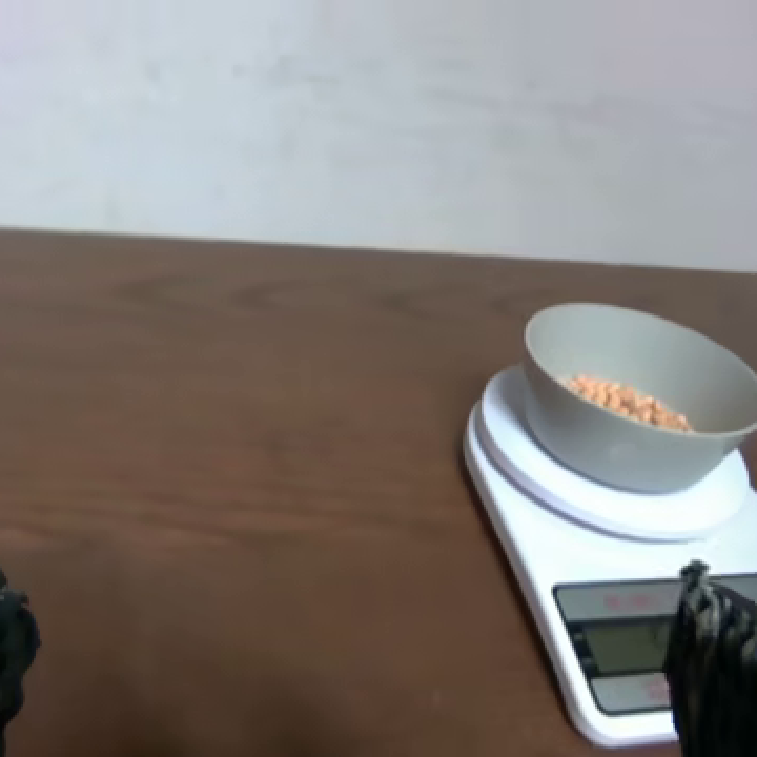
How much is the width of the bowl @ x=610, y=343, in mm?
98 mm, roughly.
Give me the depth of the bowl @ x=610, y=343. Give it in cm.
Somewhere near 38.8 cm.
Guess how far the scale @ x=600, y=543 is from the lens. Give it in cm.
About 31.2 cm from the camera.
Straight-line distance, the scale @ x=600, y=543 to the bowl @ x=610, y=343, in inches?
Roughly 5.0 in in a straight line.
